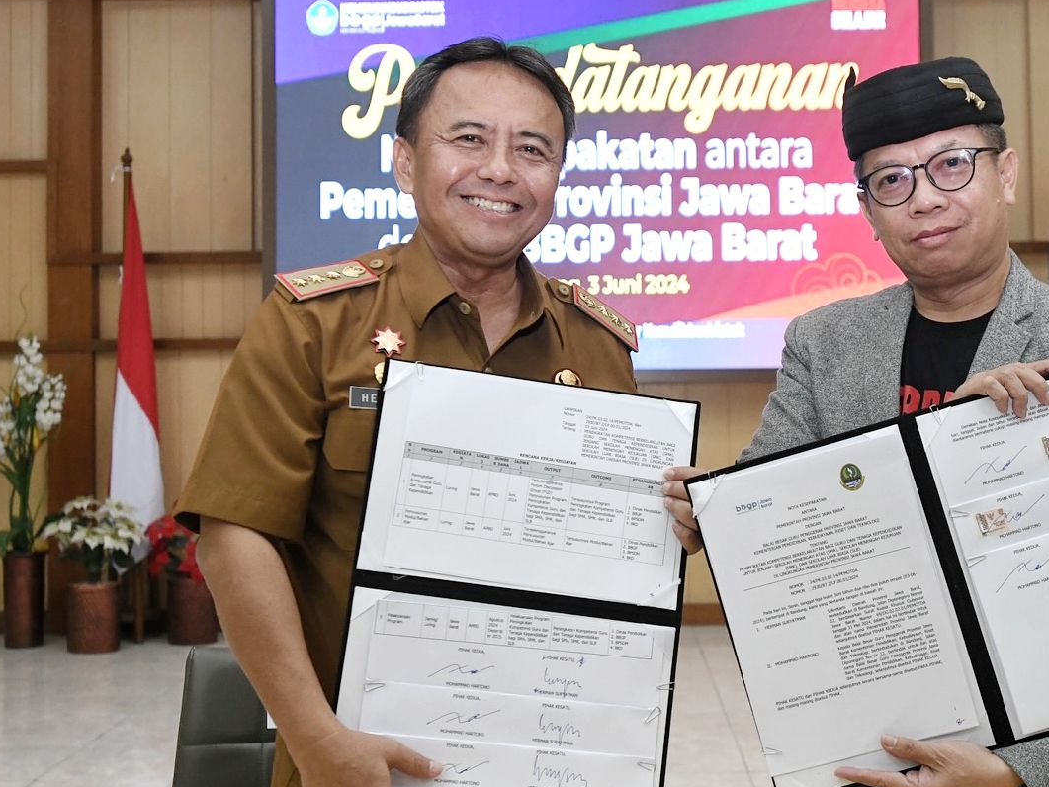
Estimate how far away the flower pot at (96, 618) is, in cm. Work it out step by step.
Opposite edges: (92, 582), (92, 654)
Real span: about 29.0 cm
Apparent span = 654 - 582 = 72 px
Focal length: about 1210 px
Depth = focal length * real span / apparent span = 1210 * 29.0 / 72 = 487.4 cm
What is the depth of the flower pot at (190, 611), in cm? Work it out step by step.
Opposite edges: (189, 577), (189, 646)
Real span: about 27.9 cm
Apparent span = 646 - 577 = 69 px
Depth = focal length * real span / apparent span = 1210 * 27.9 / 69 = 489.3 cm
